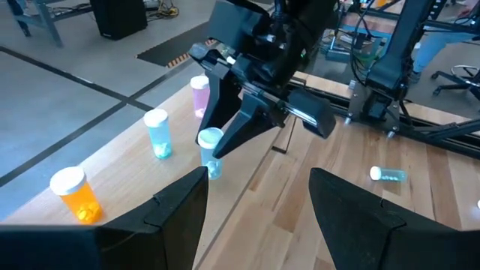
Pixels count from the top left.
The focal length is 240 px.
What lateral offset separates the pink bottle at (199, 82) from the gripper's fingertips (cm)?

7.3 left

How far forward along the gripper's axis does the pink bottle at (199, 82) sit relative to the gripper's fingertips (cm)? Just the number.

26.2

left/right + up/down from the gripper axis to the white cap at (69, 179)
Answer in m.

0.163 left, 0.053 down

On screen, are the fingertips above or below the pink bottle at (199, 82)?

below

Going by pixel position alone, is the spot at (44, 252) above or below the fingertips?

below

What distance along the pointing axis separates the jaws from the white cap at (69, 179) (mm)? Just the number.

90

